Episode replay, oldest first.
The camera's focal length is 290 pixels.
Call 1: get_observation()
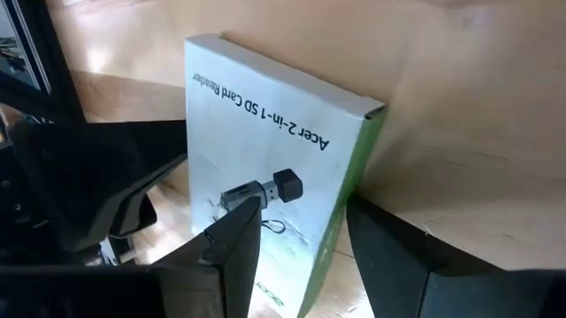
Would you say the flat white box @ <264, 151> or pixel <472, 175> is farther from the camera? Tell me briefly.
That's the flat white box @ <264, 151>.
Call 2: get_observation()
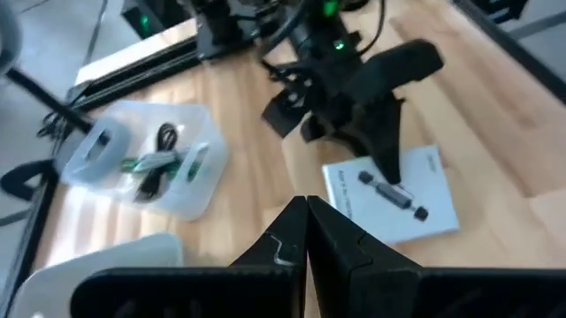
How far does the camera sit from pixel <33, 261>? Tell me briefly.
Somewhere near 422 mm.
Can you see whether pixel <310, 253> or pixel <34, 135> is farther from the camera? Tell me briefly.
I'd go with pixel <34, 135>.
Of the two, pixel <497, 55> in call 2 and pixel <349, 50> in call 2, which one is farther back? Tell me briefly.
My answer is pixel <497, 55> in call 2.
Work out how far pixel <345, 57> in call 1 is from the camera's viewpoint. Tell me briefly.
About 82 mm.
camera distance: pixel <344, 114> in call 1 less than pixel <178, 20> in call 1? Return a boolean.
True
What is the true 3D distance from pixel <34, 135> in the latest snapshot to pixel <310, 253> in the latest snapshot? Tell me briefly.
I'd say 2990 mm.
